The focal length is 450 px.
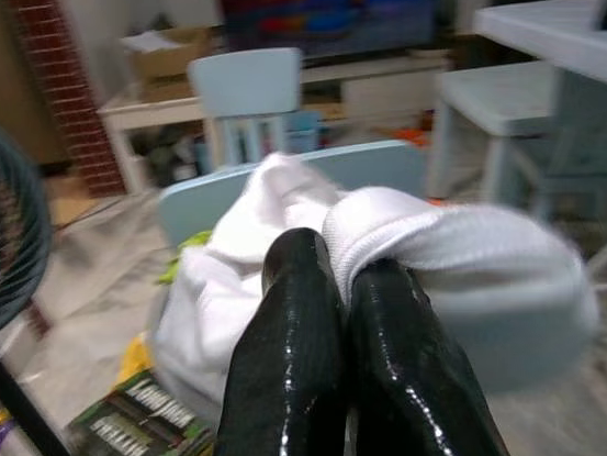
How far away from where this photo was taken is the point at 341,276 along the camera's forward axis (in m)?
0.073

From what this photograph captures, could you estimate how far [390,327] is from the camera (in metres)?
0.062

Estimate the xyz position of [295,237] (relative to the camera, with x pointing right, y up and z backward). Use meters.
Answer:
(-0.001, -0.002, -0.078)

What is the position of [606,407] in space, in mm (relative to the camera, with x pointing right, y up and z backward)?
(645, -381, -933)

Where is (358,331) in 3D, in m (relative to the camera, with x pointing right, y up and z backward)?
(0.008, -0.015, -0.065)

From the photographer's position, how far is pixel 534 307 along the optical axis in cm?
9.0

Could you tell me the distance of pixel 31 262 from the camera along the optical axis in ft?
1.561

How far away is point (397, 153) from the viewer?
2.024ft

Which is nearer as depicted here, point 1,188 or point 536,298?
point 536,298

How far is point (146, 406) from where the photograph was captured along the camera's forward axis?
0.890m

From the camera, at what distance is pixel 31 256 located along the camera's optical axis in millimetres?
477

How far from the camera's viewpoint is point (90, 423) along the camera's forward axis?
856 mm

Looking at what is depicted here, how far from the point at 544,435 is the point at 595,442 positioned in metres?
0.092

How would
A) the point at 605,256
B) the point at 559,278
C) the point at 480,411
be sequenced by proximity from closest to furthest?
1. the point at 480,411
2. the point at 559,278
3. the point at 605,256

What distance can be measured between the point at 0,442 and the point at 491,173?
1401mm

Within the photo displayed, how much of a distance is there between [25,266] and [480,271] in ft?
1.668

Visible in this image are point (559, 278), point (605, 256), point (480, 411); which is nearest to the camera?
point (480, 411)

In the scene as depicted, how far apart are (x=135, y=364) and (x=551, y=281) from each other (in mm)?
1199

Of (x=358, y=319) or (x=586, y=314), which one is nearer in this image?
(x=358, y=319)

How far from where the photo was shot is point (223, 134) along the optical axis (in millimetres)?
1486

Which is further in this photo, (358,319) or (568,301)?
(568,301)

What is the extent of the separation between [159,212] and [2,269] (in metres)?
0.186

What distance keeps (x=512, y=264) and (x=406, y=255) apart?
2.4cm
